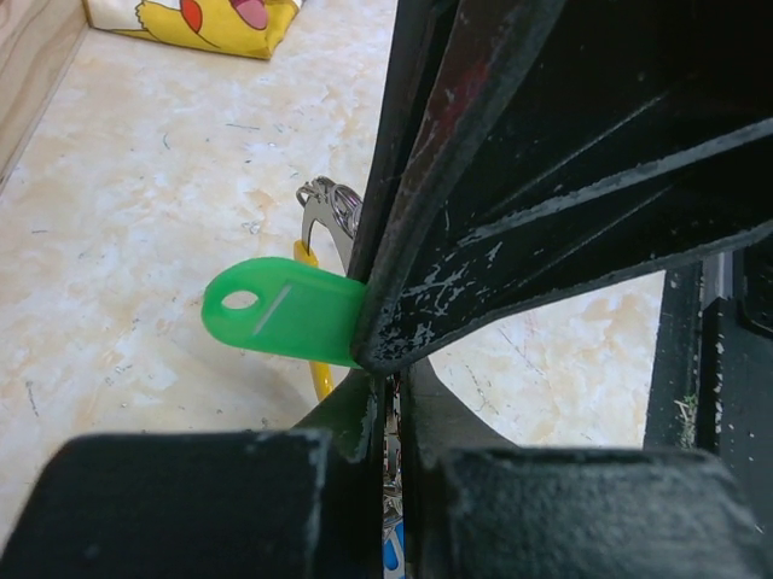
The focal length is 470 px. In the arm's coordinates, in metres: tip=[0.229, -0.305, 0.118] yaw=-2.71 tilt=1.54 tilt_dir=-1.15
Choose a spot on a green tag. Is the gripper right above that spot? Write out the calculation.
Green tag: at (302, 316)
Going straight down, the gripper lands at: (364, 459)
Error right in the image ≈ -0.026 m
Error up in the image ≈ -0.028 m, ignoring height (the point only appears above the landing spot because of the viewpoint)
Image right, in the arm's axes = (cos(yaw), sin(yaw)) = (cos(-2.71), sin(-2.71)) = (-0.908, -0.418)
Image up, in the arm's axes = (-sin(yaw), cos(yaw)) = (0.418, -0.908)
Move = error right × image right + error up × image up = -0.026 × (-0.908, -0.418) + (-0.028) × (0.418, -0.908) = (0.012, 0.036) m
Goal = tip + move = (0.229, -0.305) + (0.012, 0.036) = (0.241, -0.269) m
Distance to move = √(0.012² + 0.036²) = 0.038 m
Lined up (within 0.02 m)? 0.038 ≥ 0.02, so no
